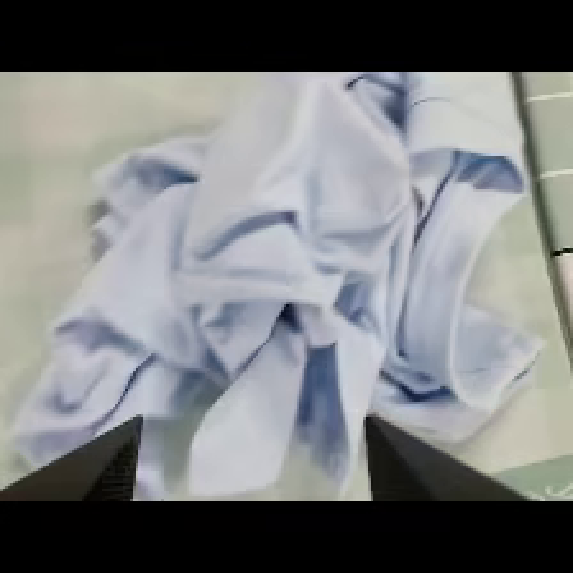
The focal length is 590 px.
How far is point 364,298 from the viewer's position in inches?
10.63

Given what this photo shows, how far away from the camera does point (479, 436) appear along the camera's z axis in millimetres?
358

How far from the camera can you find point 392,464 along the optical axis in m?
0.168

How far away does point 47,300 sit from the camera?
0.364 meters

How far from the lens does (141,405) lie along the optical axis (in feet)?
0.931

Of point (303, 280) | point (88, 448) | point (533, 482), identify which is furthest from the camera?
point (533, 482)

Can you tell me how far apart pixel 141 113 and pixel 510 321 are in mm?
272

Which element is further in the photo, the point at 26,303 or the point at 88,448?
the point at 26,303

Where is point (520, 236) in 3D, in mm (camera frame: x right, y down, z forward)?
(174, -52, 376)

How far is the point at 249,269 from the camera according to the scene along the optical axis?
0.254 metres

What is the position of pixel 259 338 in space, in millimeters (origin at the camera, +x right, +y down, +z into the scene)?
(5, 9, 253)

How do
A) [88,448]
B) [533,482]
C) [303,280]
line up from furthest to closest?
[533,482]
[303,280]
[88,448]

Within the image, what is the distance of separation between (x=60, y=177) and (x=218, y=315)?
7.12 inches

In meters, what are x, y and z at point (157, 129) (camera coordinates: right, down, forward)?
(-0.060, -0.125, 0.386)

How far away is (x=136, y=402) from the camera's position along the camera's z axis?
0.284 meters

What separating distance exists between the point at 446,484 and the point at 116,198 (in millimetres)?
288

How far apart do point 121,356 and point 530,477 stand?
254 millimetres

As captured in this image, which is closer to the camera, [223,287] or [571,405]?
[223,287]

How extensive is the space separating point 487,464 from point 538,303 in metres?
0.106

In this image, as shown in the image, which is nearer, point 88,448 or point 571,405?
point 88,448

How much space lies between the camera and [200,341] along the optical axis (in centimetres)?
27.0

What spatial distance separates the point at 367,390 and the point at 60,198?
0.763ft

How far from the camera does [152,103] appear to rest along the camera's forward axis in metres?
0.389
